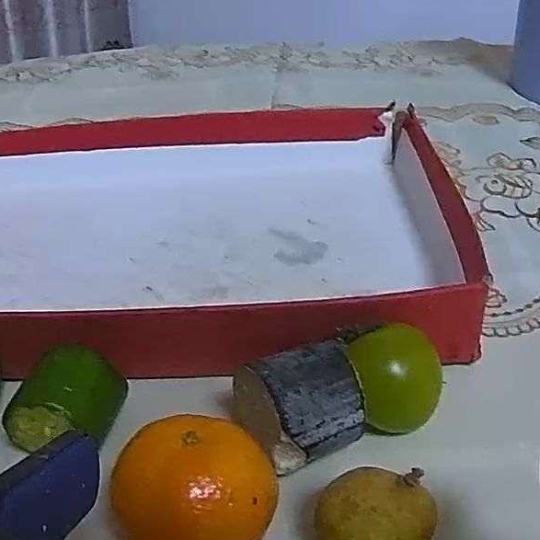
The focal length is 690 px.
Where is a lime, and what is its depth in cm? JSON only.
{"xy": [402, 375], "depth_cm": 21.0}
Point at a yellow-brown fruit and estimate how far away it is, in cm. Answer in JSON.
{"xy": [374, 518], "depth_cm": 16.5}
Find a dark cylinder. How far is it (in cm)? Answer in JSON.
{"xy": [305, 403], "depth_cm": 19.6}
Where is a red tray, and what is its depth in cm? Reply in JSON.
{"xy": [108, 341], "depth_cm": 23.0}
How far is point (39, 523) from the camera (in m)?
0.099
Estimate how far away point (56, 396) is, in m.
0.199
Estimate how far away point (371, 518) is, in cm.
16.5
